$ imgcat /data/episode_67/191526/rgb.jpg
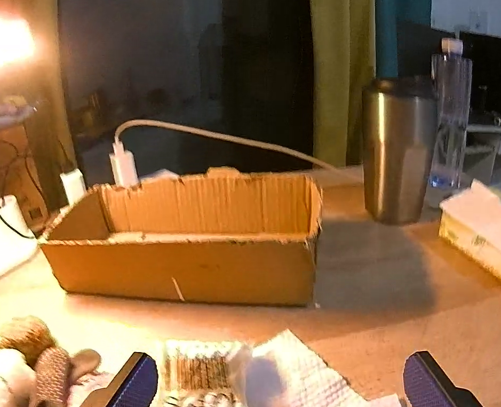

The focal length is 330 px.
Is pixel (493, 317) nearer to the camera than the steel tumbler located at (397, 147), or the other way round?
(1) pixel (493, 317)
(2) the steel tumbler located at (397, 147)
1
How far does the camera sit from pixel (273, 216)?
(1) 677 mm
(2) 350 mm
2
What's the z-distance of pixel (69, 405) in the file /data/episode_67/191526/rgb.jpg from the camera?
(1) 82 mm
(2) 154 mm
2
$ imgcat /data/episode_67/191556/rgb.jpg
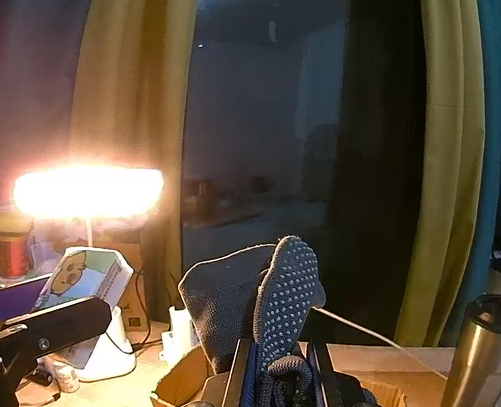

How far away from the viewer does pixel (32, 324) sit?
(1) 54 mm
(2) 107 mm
2
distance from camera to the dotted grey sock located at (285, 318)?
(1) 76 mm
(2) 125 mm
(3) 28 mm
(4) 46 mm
2
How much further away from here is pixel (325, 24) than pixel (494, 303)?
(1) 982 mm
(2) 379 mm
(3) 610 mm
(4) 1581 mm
3
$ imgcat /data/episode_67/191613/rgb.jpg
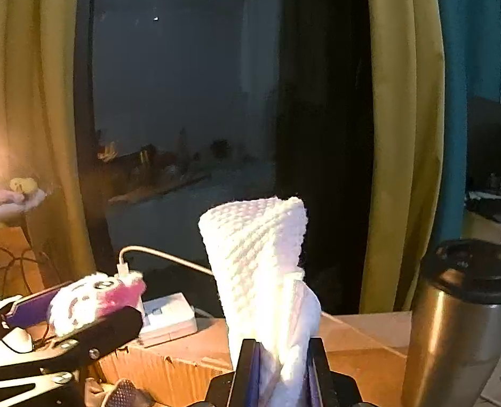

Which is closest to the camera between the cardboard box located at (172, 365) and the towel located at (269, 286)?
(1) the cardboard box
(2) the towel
2
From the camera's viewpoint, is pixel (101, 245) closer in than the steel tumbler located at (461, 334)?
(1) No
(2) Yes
1
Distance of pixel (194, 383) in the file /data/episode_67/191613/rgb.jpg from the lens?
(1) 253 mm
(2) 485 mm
1
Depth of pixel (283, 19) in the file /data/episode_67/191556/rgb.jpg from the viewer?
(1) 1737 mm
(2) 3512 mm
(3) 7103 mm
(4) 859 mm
4
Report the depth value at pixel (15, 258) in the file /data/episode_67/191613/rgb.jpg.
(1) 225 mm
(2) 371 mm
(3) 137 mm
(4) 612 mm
2
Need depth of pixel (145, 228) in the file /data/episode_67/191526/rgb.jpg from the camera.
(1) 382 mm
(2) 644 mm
1
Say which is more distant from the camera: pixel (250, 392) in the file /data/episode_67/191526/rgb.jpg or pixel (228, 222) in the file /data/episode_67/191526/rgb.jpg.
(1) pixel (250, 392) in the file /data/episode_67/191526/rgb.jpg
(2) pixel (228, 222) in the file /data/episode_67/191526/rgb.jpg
2
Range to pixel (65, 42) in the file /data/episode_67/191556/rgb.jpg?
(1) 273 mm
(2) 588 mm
2
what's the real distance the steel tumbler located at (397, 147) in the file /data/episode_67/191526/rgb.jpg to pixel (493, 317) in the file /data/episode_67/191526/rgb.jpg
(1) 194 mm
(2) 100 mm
1
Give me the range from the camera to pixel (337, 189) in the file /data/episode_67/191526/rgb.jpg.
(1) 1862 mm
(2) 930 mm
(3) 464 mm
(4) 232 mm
3
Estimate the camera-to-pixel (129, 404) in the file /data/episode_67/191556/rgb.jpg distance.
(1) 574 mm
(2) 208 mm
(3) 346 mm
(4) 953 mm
3
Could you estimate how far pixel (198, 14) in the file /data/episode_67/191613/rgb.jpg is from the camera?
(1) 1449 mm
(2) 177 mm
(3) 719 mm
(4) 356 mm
3
